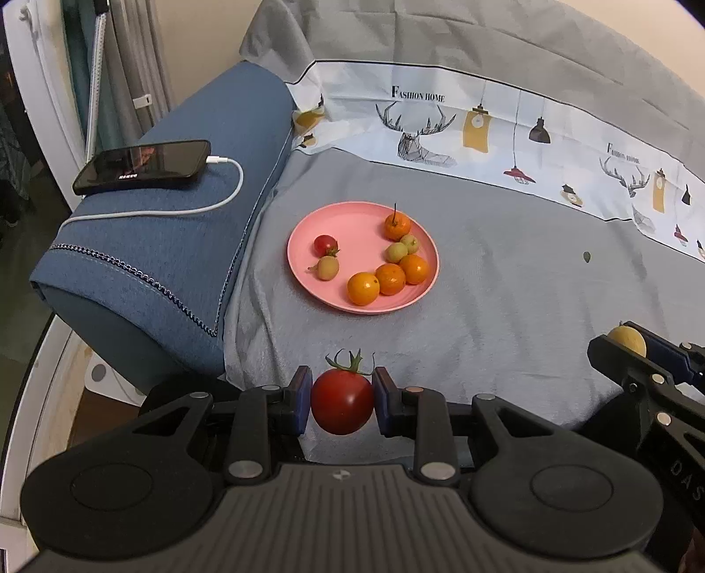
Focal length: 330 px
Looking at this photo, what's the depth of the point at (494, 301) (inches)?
about 16.4 in

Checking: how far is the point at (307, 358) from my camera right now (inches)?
about 14.0 in

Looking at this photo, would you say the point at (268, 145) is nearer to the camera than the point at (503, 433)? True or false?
false

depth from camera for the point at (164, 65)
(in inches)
about 28.6 in

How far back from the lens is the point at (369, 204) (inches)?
about 19.1 in

